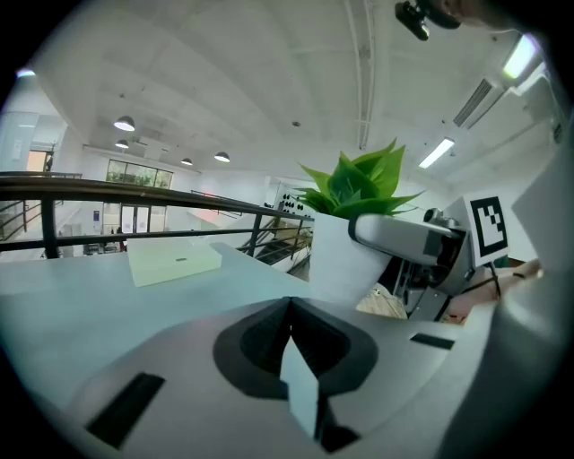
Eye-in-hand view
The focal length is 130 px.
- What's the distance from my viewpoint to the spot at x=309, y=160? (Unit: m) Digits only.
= 3.83
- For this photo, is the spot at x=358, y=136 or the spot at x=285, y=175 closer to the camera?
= spot at x=358, y=136
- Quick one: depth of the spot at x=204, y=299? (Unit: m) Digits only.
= 0.32
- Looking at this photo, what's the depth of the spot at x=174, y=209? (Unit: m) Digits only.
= 5.42
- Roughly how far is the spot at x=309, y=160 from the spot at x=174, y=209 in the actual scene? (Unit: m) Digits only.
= 6.45
